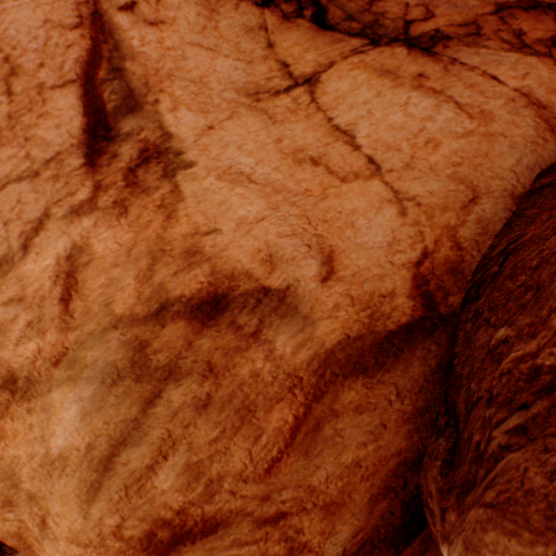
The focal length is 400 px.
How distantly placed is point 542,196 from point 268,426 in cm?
382

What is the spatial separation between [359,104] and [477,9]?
2.73 m

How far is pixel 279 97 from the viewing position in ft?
16.6

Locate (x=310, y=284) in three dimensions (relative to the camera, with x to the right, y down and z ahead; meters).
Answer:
(0.34, 0.08, 4.27)

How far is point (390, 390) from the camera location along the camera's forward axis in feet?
13.6

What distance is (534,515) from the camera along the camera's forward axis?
2228 millimetres

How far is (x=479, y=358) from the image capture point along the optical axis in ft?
12.0

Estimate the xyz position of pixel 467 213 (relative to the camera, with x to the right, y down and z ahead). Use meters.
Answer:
(2.12, -0.71, 4.53)

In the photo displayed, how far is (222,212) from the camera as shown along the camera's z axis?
431cm

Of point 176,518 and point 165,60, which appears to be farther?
point 165,60

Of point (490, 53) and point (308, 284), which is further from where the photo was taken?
point (490, 53)

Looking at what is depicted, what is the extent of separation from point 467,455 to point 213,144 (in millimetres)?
4207

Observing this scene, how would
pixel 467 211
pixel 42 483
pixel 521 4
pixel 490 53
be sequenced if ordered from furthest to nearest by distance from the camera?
pixel 521 4 → pixel 490 53 → pixel 42 483 → pixel 467 211

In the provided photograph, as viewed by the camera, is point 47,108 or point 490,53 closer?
point 47,108

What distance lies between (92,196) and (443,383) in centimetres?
443

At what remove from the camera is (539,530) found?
216 cm

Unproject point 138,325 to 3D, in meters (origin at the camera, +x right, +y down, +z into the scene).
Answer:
(-1.60, 0.55, 4.46)

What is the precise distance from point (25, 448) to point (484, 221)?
241 inches

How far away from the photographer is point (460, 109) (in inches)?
190

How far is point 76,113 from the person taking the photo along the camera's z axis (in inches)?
187

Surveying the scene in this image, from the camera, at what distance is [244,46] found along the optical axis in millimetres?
5412

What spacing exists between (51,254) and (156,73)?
8.33 ft

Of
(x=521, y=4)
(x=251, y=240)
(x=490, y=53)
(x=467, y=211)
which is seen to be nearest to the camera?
(x=251, y=240)
